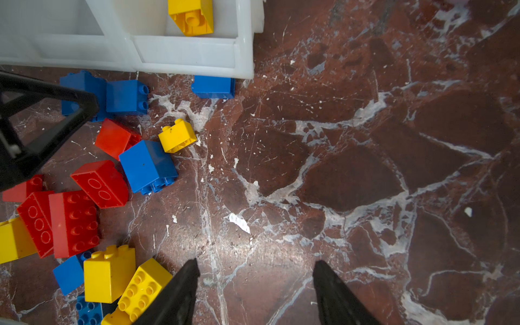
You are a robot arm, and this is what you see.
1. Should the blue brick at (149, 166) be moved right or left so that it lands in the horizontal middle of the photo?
right
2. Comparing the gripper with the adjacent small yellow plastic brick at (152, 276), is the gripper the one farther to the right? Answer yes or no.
yes
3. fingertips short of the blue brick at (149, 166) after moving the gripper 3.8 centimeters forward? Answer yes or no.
yes
